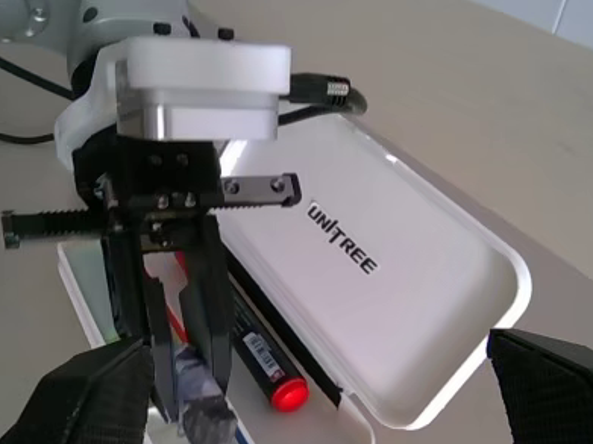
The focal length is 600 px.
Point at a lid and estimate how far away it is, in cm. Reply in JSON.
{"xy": [395, 287], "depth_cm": 26.3}
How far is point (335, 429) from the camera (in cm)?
28.4
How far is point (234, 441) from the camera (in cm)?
28.4
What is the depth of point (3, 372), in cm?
29.3
